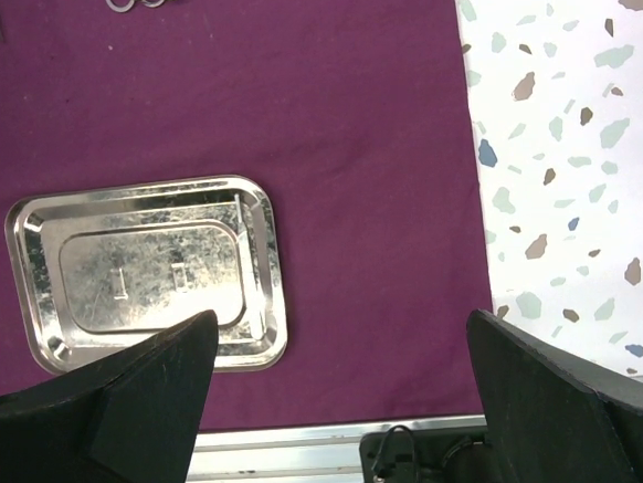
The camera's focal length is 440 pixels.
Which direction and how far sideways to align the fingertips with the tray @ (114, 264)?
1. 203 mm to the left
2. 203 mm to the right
1.
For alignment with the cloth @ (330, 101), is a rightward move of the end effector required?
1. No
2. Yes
1.
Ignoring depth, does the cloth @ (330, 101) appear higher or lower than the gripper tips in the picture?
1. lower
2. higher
2.
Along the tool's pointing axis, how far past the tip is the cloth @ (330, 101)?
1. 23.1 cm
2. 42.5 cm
1.
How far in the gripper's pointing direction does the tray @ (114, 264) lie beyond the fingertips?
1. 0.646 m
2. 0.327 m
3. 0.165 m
3.
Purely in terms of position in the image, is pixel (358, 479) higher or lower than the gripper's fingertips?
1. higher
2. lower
2.
